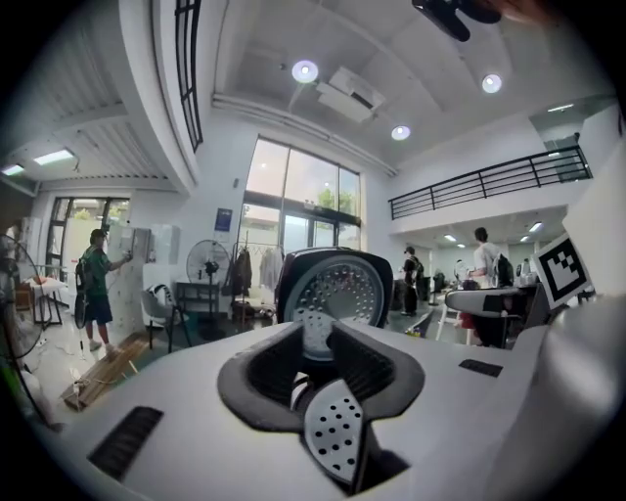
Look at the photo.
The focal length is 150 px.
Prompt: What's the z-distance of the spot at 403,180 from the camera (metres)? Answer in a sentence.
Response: I'd estimate 4.6 m.

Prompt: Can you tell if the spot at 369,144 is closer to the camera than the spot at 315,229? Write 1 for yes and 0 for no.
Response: 0

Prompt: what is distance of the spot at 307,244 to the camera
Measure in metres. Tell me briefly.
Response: Depth: 3.7 m.

